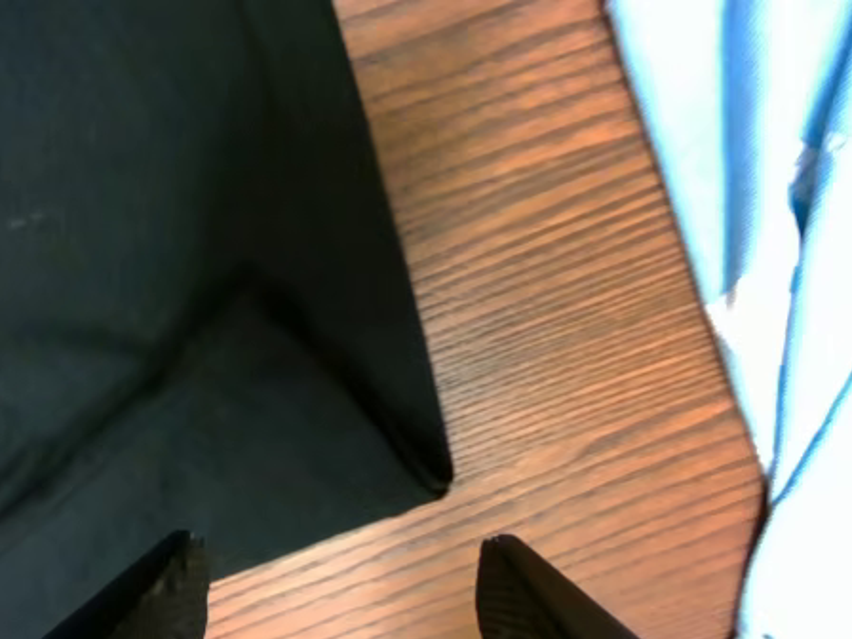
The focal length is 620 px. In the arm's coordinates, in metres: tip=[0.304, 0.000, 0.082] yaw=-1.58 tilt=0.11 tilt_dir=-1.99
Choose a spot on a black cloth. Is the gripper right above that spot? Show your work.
Black cloth: pixel (82, 352)
Going straight down, the gripper lands at: (310, 317)
Error right in the image: about -0.065 m
Error up in the image: about -0.009 m
Image right, in the arm's axes = (cos(yaw), sin(yaw)) = (cos(-1.58), sin(-1.58)) = (-0.009, -1.000)
Image up, in the arm's axes = (-sin(yaw), cos(yaw)) = (1.000, -0.009)
Move = error right * image right + error up * image up = -0.065 * (-0.009, -1.000) + (-0.009) * (1.000, -0.009) = (-0.008, 0.065) m
New position = tip + move = (0.304, 0.000) + (-0.008, 0.065) = (0.296, 0.065) m
Length of the move = sqrt((-0.008)^2 + 0.065^2) = 0.065 m
Lined up (within 0.02 m)? 0.065 >= 0.02, so no
